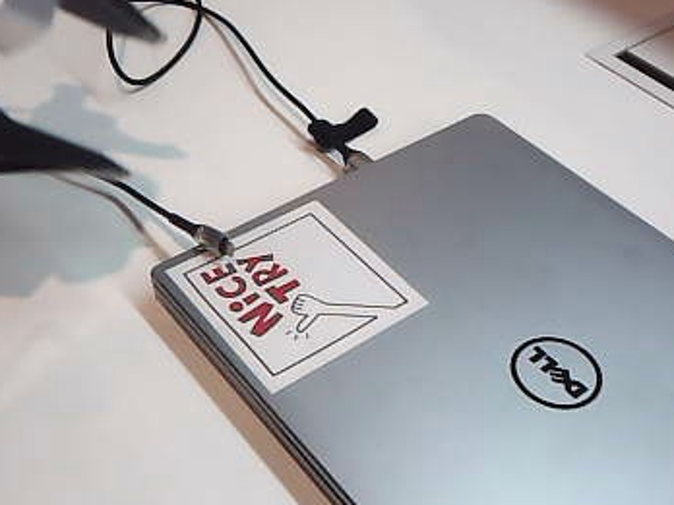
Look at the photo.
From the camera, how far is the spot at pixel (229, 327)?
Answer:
15.7 inches
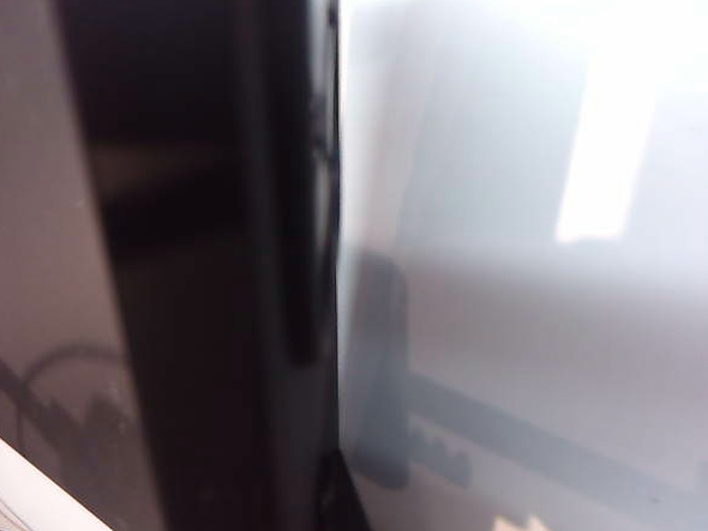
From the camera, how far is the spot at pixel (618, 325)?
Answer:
3.9 inches
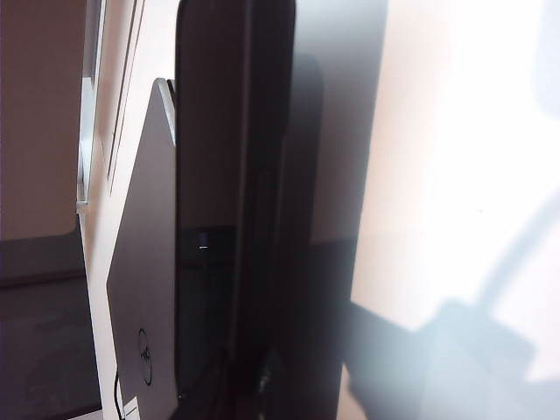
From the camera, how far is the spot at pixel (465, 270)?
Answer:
3.5 inches
